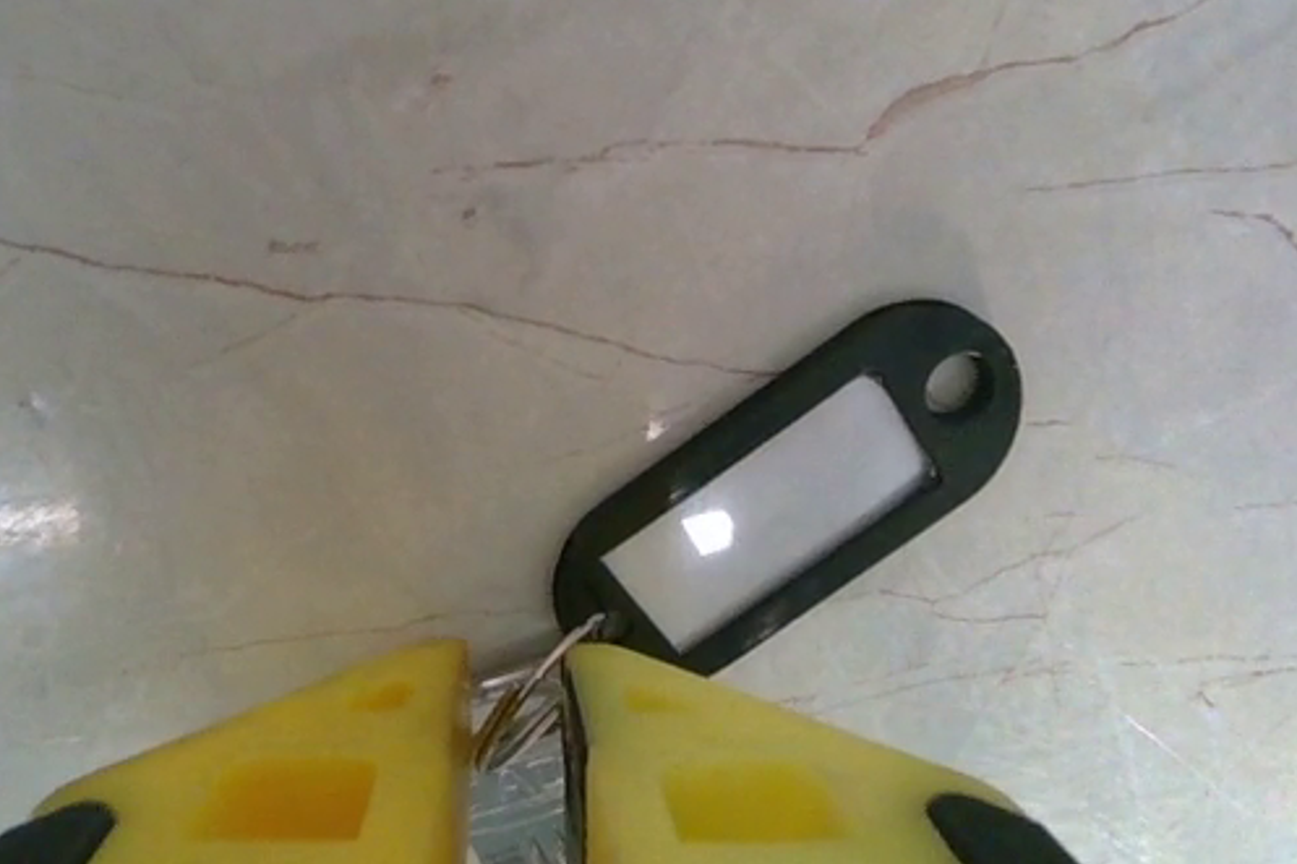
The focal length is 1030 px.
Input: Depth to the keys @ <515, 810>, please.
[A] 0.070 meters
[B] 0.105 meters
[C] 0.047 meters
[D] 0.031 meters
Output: B
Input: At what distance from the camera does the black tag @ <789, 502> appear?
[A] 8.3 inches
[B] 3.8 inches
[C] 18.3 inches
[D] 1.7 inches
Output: B
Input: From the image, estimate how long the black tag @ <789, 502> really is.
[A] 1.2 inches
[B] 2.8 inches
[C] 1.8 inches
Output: C
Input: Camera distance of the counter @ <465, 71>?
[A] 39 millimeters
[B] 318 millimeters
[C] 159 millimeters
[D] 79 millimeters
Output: D
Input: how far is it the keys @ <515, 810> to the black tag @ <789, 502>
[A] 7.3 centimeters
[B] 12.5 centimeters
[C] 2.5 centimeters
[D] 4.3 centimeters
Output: D
